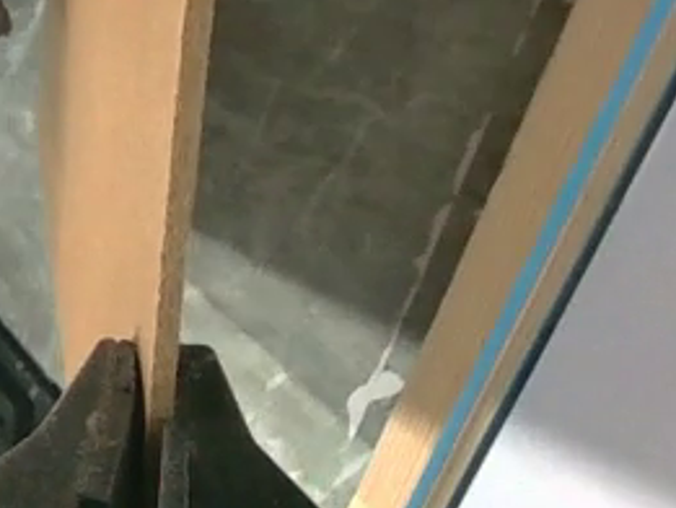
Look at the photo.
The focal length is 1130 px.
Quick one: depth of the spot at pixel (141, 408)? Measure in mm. 118 millimeters.
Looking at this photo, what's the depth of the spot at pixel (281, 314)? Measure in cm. 35.2 centimeters.
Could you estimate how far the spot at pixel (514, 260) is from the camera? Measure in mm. 262 millimeters.
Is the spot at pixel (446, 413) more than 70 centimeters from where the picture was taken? Nope.
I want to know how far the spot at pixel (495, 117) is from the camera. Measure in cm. 27.7 centimeters.
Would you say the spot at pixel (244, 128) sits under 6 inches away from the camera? Nope.
